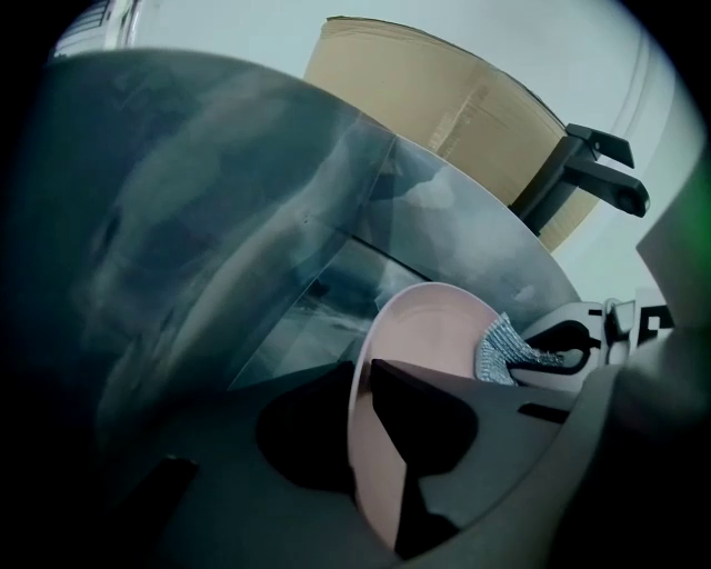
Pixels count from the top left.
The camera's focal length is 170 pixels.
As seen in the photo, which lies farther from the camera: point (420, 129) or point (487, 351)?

point (420, 129)

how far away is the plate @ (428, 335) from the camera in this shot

5.6 inches

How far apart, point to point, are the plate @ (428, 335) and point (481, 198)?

5.6 inches

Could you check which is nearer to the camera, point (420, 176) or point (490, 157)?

point (420, 176)

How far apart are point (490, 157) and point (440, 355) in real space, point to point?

11.8 inches

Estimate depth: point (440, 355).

5.5 inches

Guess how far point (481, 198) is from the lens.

5.2 inches

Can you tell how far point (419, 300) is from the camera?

5.5 inches

